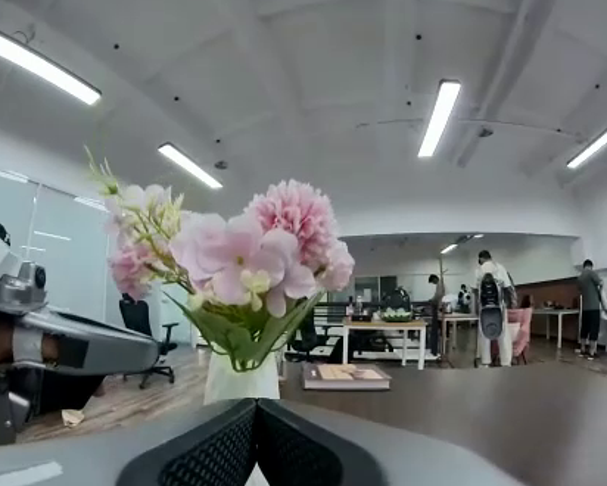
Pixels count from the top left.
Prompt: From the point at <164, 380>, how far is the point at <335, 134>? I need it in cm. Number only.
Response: 433.4

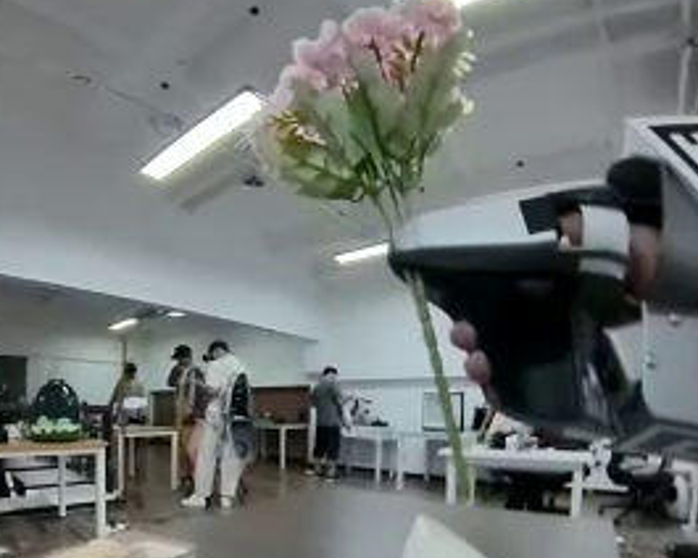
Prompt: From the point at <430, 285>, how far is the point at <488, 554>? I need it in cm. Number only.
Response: 65.4

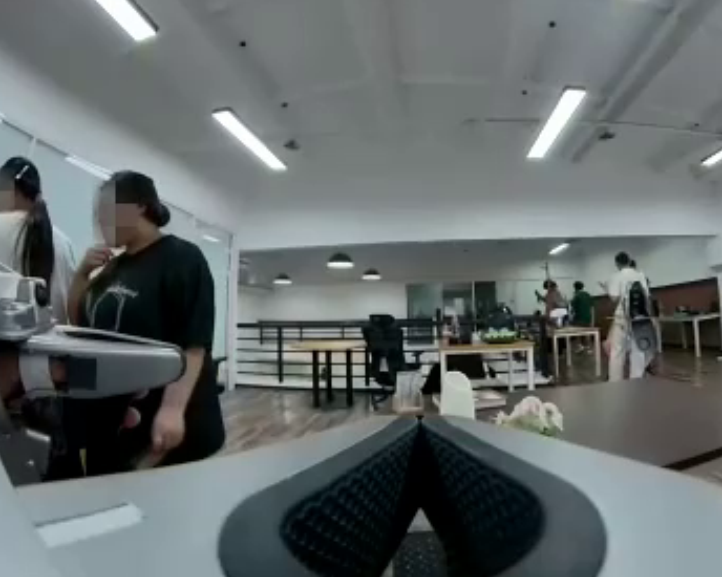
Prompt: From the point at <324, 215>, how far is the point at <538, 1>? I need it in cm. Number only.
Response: 371.3

